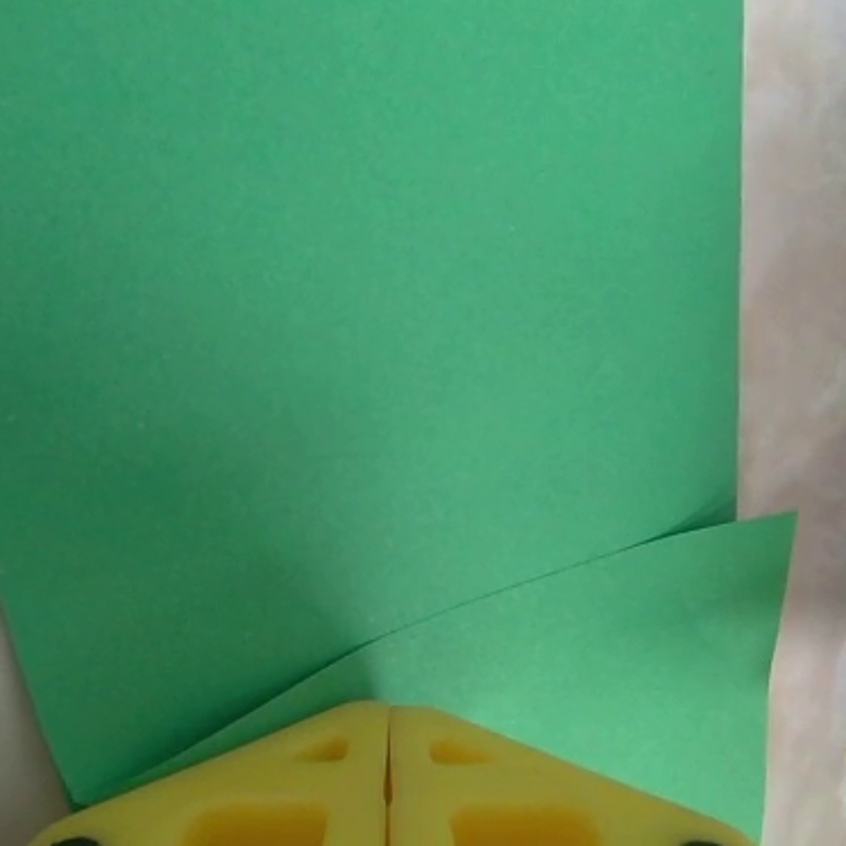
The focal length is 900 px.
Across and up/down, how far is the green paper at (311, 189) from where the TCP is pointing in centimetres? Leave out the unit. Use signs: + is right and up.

-0.7, 5.6

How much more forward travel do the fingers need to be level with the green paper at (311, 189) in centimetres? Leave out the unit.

1.0

